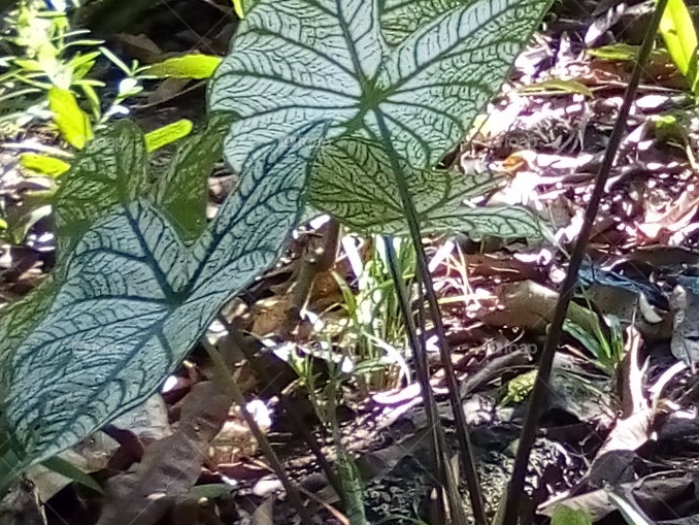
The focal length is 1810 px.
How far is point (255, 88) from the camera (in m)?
0.886
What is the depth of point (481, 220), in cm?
92.4
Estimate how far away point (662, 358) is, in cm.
128.7
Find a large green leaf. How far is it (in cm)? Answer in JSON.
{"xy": [357, 64], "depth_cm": 89.2}
